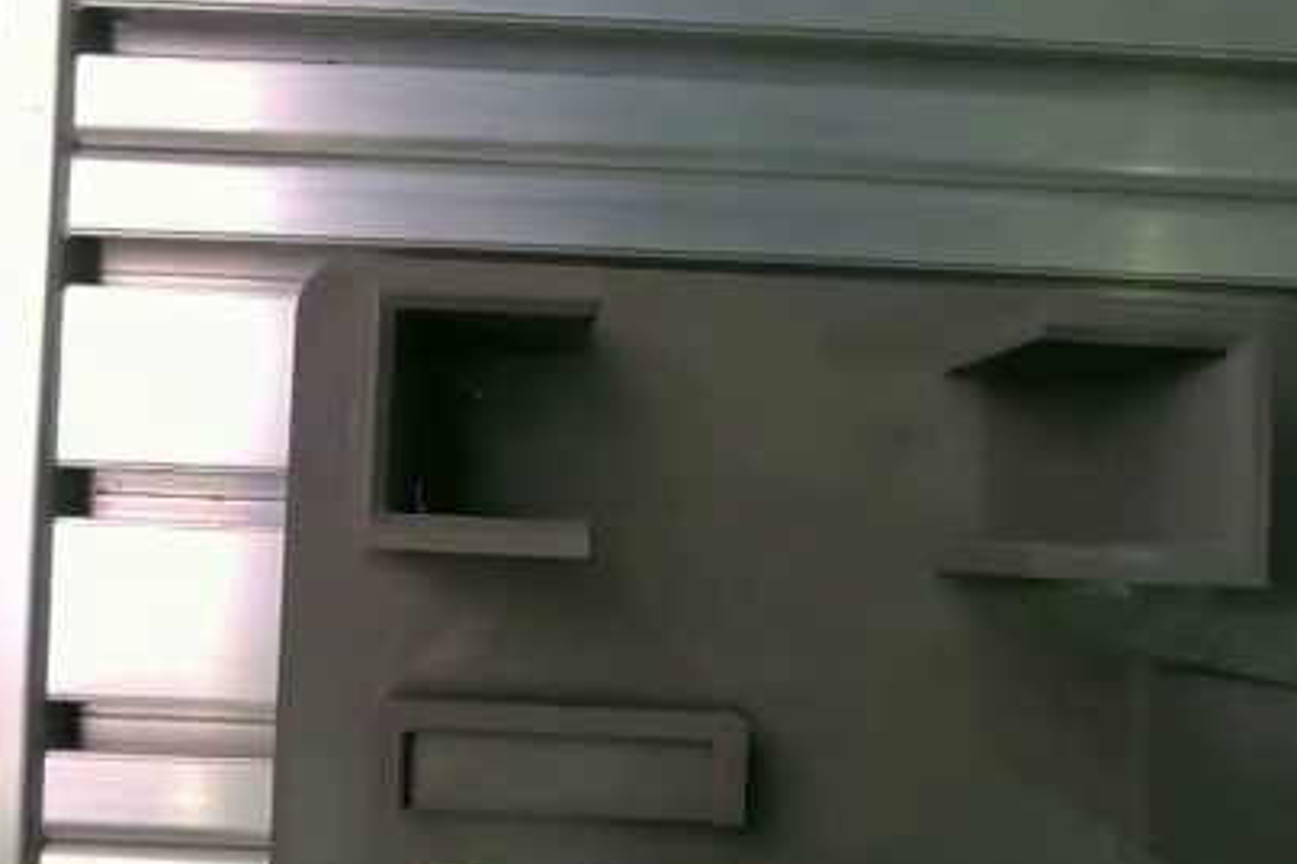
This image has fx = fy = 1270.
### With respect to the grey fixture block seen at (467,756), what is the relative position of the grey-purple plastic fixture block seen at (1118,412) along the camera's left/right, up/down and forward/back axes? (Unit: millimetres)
right 105 mm, then up 54 mm, then forward 2 mm

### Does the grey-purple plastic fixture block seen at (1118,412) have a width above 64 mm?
nope

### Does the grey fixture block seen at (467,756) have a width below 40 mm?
yep

